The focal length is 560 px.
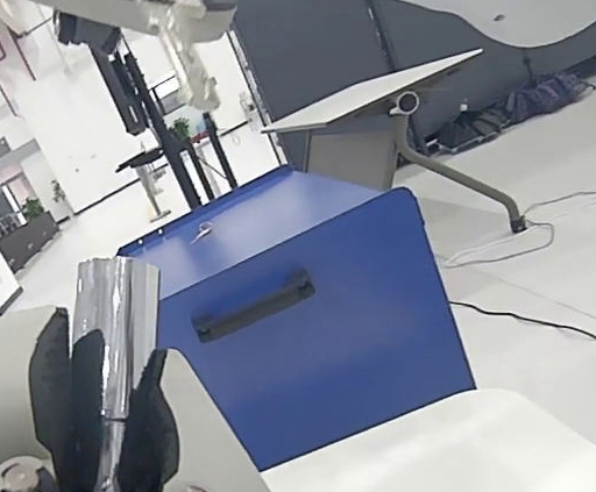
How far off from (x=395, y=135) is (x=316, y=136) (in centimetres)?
84.1

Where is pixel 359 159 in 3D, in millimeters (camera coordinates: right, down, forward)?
(240, -353, 2671)

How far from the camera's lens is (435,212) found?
333.5 cm

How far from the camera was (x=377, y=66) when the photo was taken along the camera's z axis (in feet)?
13.900

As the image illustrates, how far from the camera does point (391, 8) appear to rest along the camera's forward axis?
4.157 m

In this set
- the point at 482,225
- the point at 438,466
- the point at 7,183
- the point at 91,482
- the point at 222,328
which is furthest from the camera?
the point at 7,183

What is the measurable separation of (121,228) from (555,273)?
17.615ft

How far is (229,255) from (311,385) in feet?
0.618

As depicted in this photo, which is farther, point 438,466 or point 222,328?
point 222,328

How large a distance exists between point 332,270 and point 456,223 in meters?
2.466

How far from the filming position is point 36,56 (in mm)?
7227

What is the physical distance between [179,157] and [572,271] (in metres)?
1.727

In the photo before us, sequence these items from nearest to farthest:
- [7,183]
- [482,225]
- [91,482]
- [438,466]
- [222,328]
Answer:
[91,482] < [438,466] < [222,328] < [482,225] < [7,183]

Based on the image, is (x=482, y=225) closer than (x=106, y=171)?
Yes

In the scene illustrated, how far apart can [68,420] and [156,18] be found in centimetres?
9.6

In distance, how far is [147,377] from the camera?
11.4cm

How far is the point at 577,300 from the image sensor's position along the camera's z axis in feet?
6.589

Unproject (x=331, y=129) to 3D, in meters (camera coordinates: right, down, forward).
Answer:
(0.135, -0.528, 2.907)

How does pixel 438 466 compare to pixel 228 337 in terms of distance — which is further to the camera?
pixel 228 337

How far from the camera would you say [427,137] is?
433.9cm

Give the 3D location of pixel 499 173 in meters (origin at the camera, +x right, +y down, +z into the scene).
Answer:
(1.023, -0.353, 3.499)

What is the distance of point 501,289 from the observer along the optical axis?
226.8cm

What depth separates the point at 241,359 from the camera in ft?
2.184
